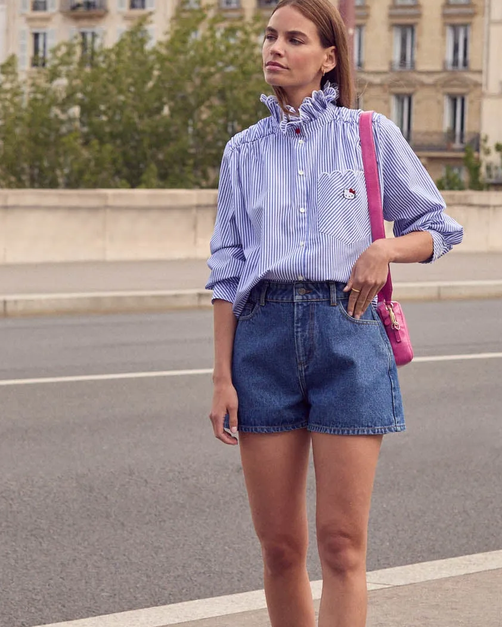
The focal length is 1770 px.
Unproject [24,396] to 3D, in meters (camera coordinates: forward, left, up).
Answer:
(11.42, 1.46, -0.53)

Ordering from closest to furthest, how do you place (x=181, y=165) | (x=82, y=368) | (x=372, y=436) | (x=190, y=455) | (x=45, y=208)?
(x=372, y=436) → (x=190, y=455) → (x=82, y=368) → (x=45, y=208) → (x=181, y=165)

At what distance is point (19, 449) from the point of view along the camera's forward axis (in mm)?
9200

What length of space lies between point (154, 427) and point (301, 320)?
6.05 metres

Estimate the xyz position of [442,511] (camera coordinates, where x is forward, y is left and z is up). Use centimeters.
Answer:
(775, -84, -87)

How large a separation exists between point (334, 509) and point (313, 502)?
3730 millimetres

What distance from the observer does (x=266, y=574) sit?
442 centimetres

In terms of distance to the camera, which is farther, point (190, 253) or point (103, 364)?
point (190, 253)

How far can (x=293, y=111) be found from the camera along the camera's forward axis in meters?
4.28

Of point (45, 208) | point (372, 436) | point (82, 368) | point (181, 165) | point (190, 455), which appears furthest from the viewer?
point (181, 165)

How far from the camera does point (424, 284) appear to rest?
21830 mm

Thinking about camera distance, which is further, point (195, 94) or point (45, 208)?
point (195, 94)

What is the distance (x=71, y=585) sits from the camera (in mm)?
6223

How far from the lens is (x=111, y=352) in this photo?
14.2 meters

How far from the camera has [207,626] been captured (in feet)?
18.3

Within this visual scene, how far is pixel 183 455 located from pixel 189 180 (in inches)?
1690

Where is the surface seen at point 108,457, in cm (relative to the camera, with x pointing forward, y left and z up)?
(902, 72, -73)

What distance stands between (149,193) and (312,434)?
21.1m

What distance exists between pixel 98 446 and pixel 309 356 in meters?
5.33

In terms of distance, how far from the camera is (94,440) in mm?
9590

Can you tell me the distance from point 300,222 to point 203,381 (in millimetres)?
8252

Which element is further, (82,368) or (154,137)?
(154,137)

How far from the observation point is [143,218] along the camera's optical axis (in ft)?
82.2
